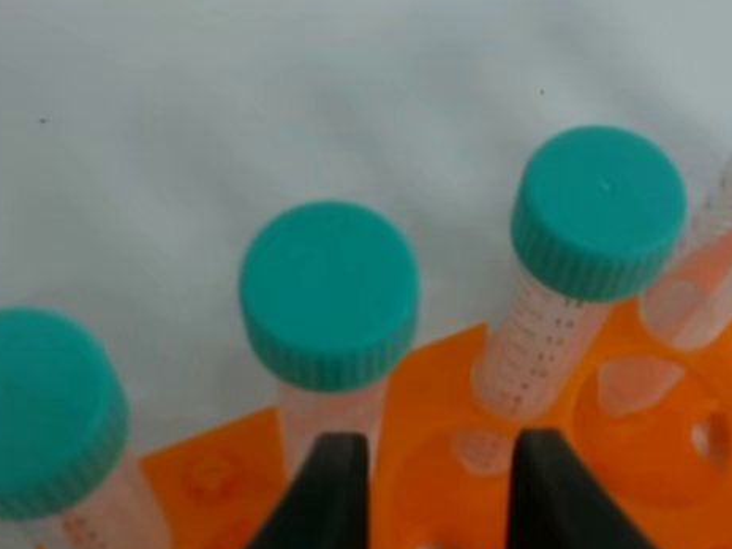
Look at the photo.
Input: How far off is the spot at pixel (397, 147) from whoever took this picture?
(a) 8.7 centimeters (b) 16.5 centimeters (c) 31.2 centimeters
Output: c
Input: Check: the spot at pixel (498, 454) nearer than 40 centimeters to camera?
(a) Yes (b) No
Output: a
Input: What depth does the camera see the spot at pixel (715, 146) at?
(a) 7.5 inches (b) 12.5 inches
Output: b
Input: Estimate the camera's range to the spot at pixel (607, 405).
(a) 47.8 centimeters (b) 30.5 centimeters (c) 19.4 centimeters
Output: c
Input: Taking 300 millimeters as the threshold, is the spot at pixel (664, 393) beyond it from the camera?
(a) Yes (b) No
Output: b
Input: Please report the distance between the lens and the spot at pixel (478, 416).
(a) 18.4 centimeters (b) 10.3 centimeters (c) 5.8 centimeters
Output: a
